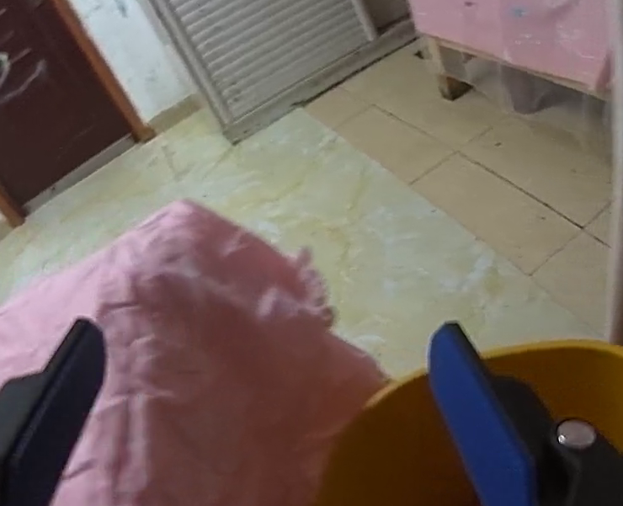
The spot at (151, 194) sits 2.040 meters from the camera.
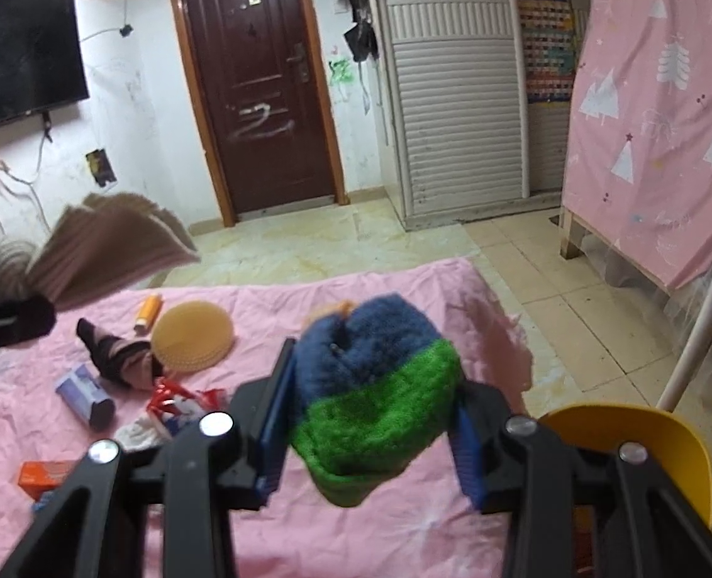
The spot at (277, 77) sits 2.202 meters from the camera.
